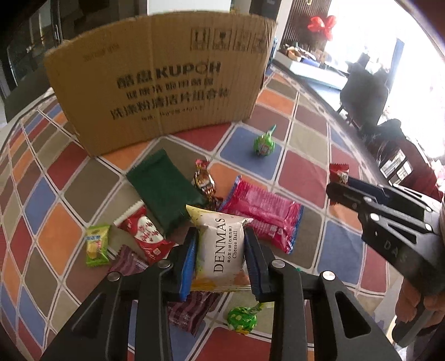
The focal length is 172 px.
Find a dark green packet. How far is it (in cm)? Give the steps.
Position in the image: (164, 189)
Edge pixels: (145, 205), (184, 175)
Apparent size = √((184 - 145)² + (205 - 175)²) = 49 px
Actual size ≈ 4.7 cm
Distance from the camera = focal length × actual size / apparent size = 172 × 4.7 / 49 = 16.5 cm
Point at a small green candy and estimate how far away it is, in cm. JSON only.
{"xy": [96, 246], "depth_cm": 11.7}
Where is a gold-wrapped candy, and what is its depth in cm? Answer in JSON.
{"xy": [205, 180], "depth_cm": 15.6}
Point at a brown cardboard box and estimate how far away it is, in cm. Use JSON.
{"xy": [159, 84], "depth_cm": 13.2}
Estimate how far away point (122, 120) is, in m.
0.149
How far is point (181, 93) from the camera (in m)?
0.153
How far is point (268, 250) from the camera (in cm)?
9.2
